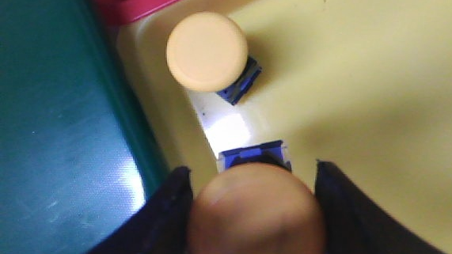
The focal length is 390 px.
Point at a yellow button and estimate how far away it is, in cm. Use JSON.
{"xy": [207, 54], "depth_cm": 18.1}
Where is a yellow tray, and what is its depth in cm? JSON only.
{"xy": [374, 22], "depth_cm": 25.5}
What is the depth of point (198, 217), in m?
0.096
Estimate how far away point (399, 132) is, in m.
0.247
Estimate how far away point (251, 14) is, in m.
0.261
